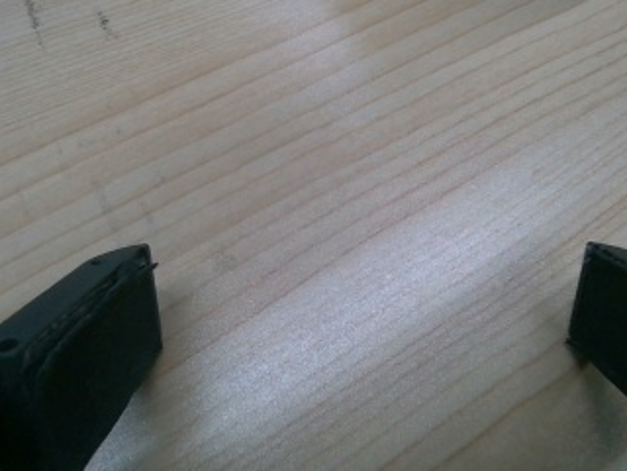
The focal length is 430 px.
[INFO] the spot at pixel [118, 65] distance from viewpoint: 13.7 cm.
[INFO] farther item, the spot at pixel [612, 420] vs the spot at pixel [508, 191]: The spot at pixel [508, 191].
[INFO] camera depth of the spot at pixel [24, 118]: 12.8 cm.
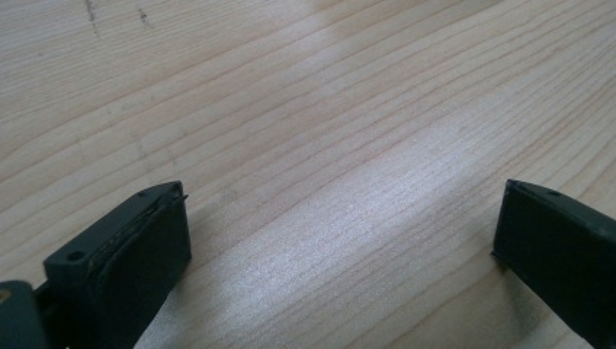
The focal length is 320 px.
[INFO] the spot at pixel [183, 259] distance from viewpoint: 8.9 cm.
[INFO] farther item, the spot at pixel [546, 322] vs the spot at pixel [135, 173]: The spot at pixel [135, 173].
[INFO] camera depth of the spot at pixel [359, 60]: 13.2 cm.
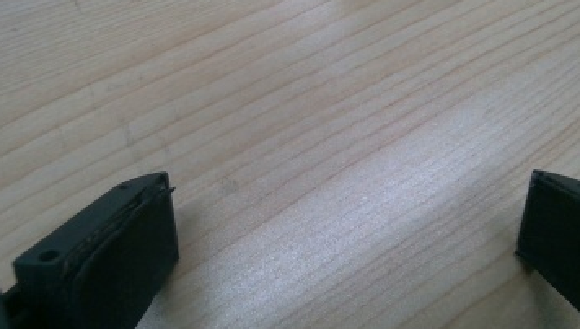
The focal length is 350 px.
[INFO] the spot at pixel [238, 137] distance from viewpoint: 11.4 cm.
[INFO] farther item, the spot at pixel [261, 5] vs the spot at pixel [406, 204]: The spot at pixel [261, 5].
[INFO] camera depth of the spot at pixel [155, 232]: 7.8 cm.
